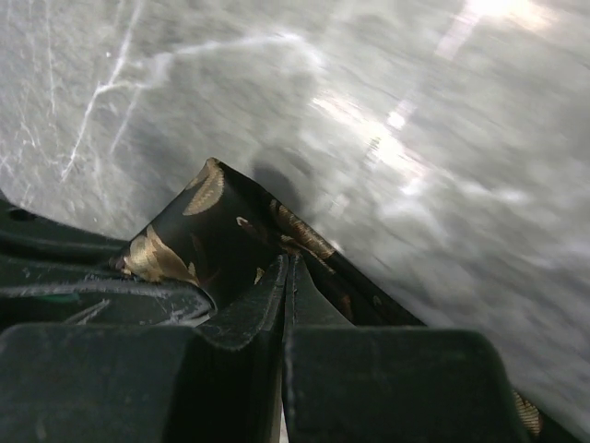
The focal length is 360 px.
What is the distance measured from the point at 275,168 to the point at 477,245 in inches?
3.25

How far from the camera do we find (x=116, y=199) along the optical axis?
0.790ft

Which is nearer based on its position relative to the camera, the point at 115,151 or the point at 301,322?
the point at 301,322

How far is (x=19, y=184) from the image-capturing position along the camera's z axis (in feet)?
1.133

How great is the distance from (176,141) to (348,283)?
114mm

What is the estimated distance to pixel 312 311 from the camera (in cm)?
8.8

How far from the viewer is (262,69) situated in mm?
141

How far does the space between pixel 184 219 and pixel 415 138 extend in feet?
0.283

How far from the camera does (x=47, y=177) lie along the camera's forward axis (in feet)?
0.983

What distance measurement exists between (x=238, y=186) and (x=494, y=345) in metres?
0.107

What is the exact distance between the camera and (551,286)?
0.105 metres

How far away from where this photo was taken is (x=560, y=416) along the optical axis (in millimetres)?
115

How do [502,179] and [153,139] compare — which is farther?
[153,139]

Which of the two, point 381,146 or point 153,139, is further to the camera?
point 153,139

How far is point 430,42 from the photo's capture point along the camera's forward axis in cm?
10.4

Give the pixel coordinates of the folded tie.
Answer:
[207,231]

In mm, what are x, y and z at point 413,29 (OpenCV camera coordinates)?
(33, -56, 106)

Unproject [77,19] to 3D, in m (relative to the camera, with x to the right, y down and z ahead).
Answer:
(-0.128, -0.114, 0.204)
